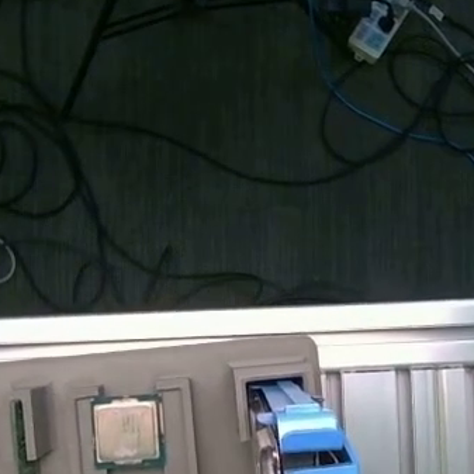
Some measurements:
- For this image, determine the depth of the processor chip. Spell it out.
- eleven inches
